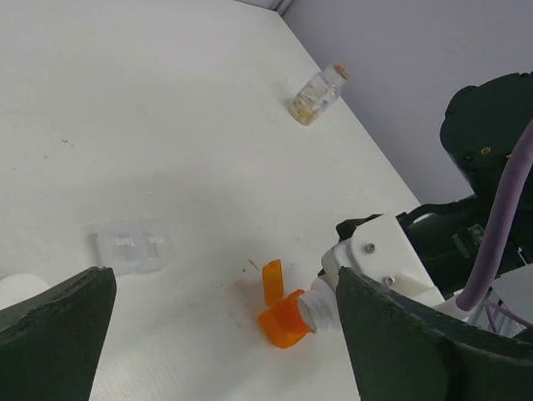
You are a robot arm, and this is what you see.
[request] 77 mm of clearance, enough for the white bottle at column 323, row 89?
[reply] yes
[request] Need the farther of the white disc and the white bottle at column 323, row 89 from the camera.
[reply] the white bottle
